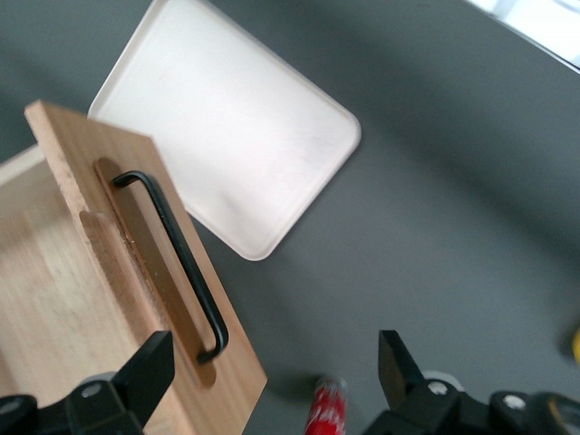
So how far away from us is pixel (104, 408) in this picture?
around 92 millimeters
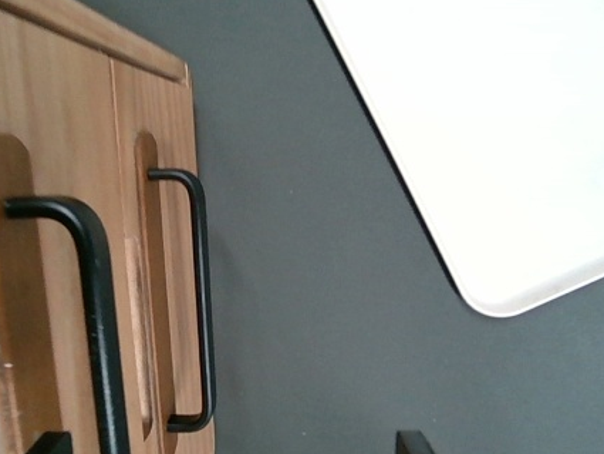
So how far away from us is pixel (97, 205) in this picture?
around 260 millimeters
